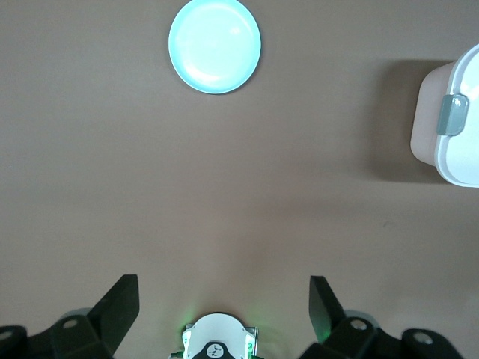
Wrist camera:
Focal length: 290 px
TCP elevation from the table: 50cm
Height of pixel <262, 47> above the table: 0cm
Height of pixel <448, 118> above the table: 16cm
